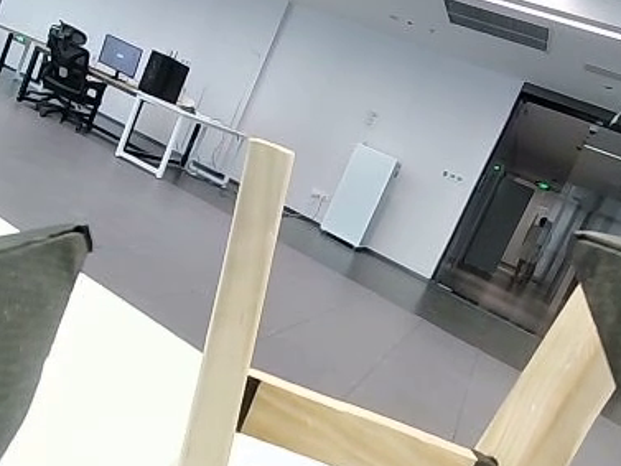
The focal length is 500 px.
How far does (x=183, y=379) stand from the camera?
17.81 inches

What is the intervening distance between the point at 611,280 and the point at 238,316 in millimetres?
127

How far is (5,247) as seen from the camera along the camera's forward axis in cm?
7.1

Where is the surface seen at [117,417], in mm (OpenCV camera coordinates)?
(-136, 130, 369)

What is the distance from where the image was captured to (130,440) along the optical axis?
353mm

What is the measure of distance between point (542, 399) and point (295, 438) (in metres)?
0.099

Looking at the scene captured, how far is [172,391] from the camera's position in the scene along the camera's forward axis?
42.8 cm

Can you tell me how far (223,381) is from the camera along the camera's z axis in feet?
0.596

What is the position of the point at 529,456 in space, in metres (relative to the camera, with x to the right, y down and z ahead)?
(0.085, 0.087, 0.195)

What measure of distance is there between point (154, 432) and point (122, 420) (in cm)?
2.3

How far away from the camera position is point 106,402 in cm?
38.0

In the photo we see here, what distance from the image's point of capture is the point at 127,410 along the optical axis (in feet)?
1.245

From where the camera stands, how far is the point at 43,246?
7.9 centimetres

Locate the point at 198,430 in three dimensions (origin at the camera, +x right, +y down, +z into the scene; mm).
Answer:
(-39, 70, 183)

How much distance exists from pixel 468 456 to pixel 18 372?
0.613 feet

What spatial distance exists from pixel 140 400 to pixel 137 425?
2.9cm

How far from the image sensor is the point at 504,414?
0.723 ft
